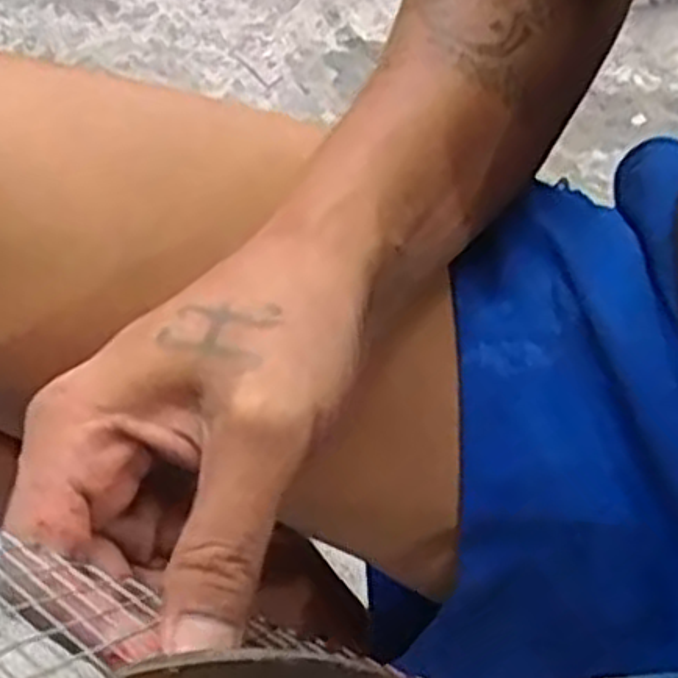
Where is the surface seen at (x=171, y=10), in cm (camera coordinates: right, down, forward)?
(-18.5, -35.6, 114.2)

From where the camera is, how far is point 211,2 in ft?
3.789

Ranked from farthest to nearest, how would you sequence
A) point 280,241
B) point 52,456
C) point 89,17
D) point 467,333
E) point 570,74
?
1. point 89,17
2. point 570,74
3. point 467,333
4. point 280,241
5. point 52,456

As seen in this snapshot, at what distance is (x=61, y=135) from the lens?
0.317 m

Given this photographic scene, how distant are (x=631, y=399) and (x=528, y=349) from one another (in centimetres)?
4.9

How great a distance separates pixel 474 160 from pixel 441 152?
18 mm

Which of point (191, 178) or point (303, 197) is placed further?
point (191, 178)

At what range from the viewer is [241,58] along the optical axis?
1.092m

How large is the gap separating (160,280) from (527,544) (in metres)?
0.167

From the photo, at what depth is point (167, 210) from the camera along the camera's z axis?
0.327 meters

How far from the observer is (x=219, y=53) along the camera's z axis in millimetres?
1091

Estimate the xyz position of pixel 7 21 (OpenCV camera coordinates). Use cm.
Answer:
(-36.2, -34.4, 112.4)

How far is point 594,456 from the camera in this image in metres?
0.373

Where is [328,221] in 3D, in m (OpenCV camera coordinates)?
(-0.003, -0.033, 0.290)

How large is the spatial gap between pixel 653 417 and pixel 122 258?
0.678ft

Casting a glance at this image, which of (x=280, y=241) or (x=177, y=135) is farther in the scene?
(x=177, y=135)

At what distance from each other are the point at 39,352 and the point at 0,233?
1.46 inches

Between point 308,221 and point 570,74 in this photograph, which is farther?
point 570,74

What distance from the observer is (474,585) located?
38.7 cm

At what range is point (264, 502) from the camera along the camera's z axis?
0.229 meters

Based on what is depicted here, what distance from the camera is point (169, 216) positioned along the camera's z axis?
0.327 meters

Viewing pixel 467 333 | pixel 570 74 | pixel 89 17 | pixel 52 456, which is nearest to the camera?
pixel 52 456

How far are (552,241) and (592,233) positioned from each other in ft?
0.078
